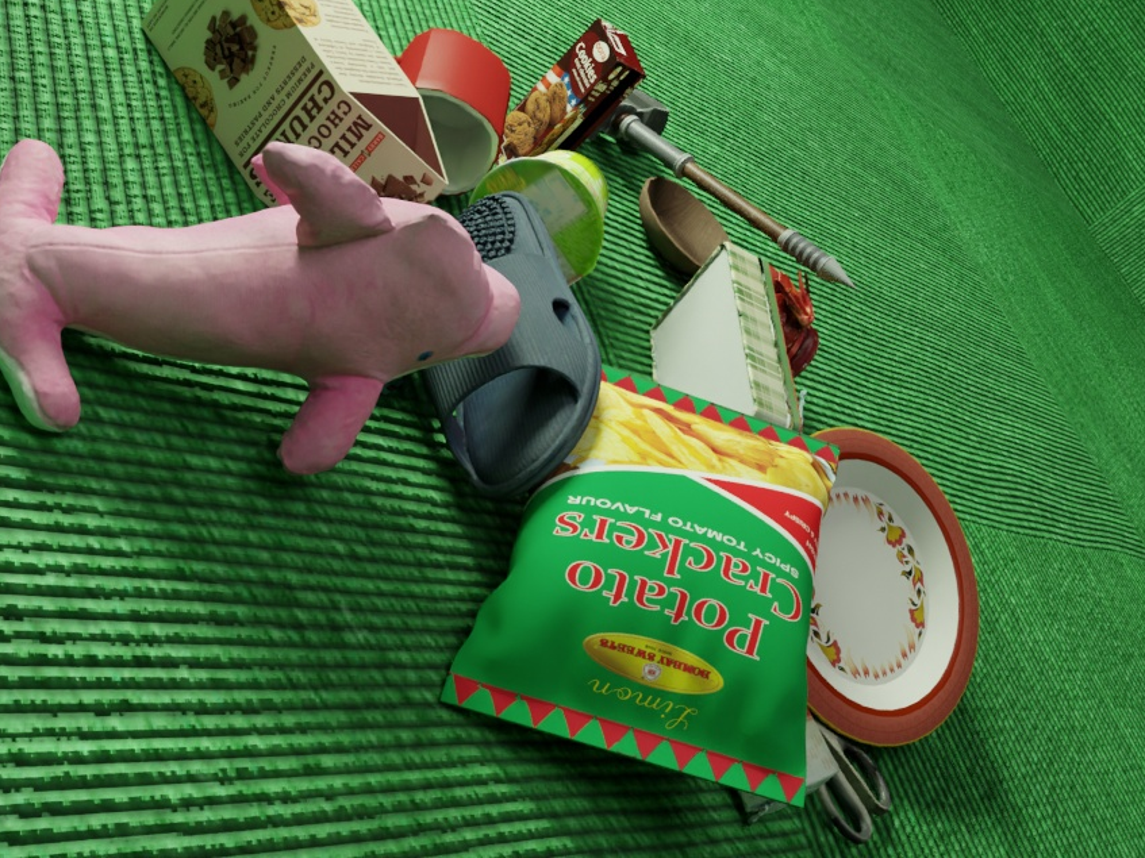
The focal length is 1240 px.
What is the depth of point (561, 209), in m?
0.877
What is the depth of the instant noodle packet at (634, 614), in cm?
71.8
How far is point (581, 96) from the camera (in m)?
0.967
